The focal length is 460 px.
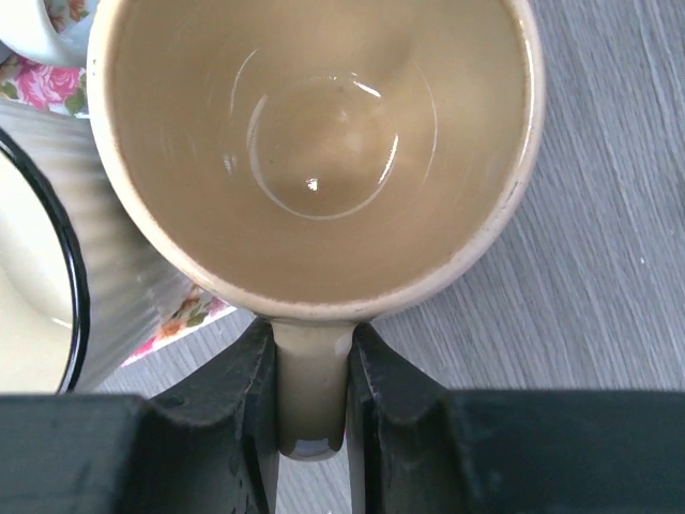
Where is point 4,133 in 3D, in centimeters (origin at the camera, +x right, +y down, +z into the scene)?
(-6.3, -2.3, 8.4)

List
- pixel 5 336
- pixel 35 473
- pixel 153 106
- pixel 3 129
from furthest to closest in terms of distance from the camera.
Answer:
1. pixel 5 336
2. pixel 153 106
3. pixel 3 129
4. pixel 35 473

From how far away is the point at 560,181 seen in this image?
0.603 ft

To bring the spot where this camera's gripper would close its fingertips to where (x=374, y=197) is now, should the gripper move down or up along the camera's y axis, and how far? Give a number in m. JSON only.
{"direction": "up", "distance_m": 0.040}

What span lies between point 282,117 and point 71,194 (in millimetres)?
79

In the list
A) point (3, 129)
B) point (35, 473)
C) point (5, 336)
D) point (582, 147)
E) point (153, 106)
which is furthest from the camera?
point (582, 147)

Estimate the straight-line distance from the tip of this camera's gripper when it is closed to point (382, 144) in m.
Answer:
0.06

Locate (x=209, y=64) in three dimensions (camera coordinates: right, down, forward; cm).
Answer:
(-3.6, -5.2, 12.5)

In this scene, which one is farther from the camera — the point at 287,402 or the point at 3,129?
the point at 287,402

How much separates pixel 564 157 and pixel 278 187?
0.11m

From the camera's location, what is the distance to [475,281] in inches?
7.44

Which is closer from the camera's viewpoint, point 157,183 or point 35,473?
point 35,473

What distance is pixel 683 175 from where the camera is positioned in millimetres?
184

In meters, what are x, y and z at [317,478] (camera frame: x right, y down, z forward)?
(-0.011, 0.097, 0.200)

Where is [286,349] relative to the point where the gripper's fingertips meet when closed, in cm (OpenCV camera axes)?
(-0.4, 0.2, -3.9)

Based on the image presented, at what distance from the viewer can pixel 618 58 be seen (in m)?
0.18

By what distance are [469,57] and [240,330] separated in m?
0.13

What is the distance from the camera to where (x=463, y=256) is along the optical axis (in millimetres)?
95

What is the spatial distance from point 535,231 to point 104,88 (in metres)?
0.16

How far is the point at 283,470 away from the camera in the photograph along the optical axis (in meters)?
0.20

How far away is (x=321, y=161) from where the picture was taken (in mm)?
157

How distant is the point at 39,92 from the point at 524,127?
17.4 centimetres

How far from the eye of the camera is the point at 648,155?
0.18 metres

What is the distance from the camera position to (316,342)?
0.357ft

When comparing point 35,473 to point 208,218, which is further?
point 208,218

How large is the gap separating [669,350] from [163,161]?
0.677ft

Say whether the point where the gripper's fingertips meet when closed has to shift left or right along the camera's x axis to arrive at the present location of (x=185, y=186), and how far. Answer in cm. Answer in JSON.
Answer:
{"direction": "left", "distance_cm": 3.0}
